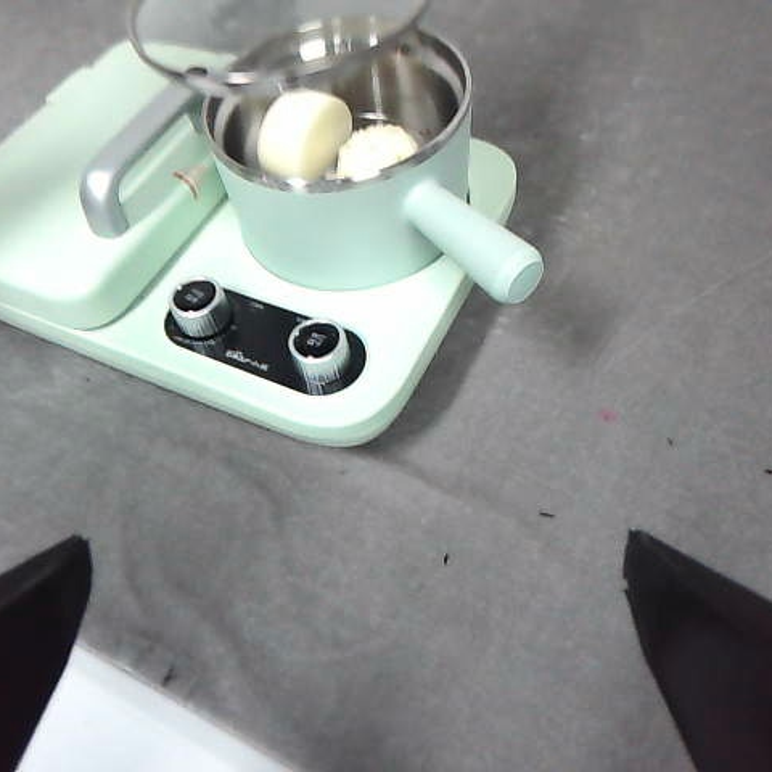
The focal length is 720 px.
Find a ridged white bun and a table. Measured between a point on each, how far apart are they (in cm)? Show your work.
Ridged white bun: pixel (373, 153), depth ~ 42.9 cm
Table: pixel (600, 483), depth ~ 41.3 cm
Gap in the image plane ~ 23.2 cm
Depth gap = 42.9 - 41.3 = 1.6 cm
Distance = sqrt(gap in the image plane**2 + depth gap**2) = sqrt(23.2**2 + 1.6**2) = 23.3 cm
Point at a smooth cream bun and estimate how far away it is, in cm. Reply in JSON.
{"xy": [303, 132], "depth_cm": 43.6}
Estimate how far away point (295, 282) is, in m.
0.45
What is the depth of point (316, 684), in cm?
37.1
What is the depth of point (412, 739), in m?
0.35
